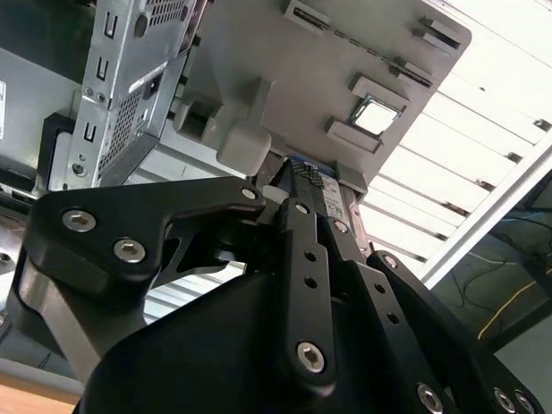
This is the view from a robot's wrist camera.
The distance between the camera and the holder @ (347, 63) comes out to 323 millimeters.
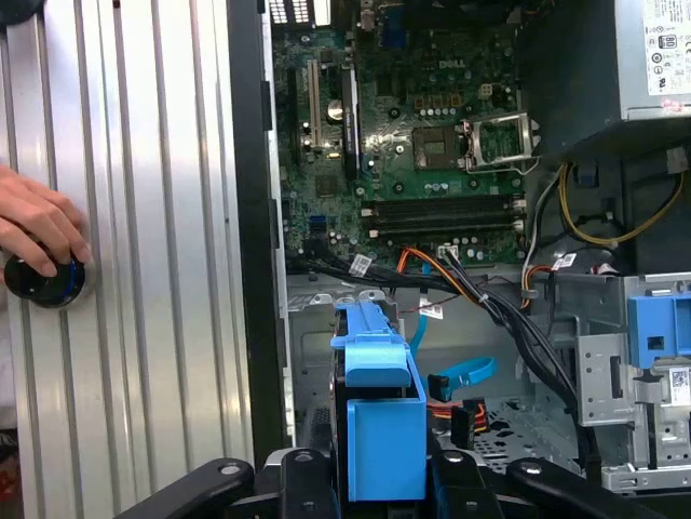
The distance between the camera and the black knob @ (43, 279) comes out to 393 millimeters.
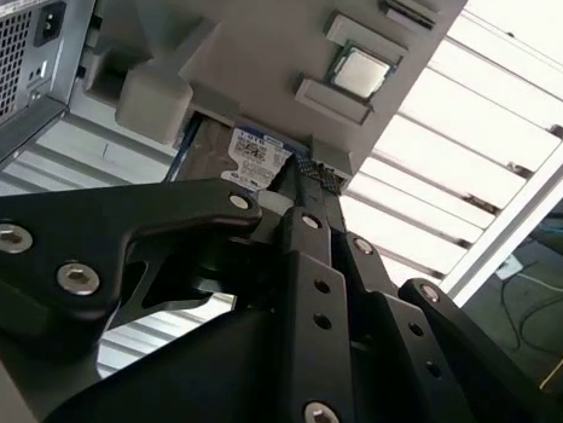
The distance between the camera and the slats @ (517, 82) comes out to 353 millimeters.
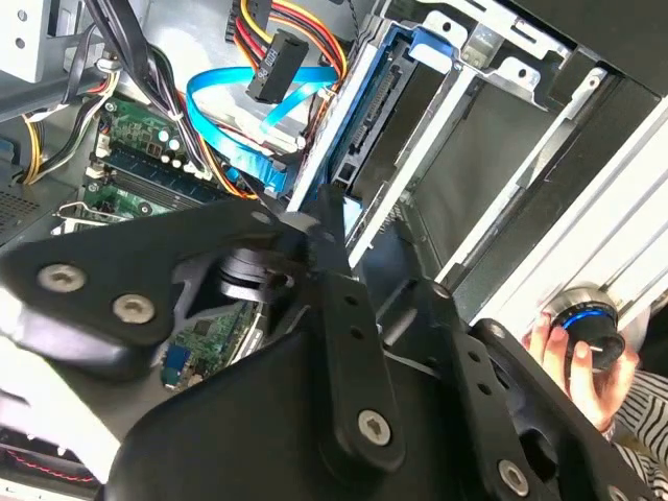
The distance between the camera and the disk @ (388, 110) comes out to 176 millimeters.
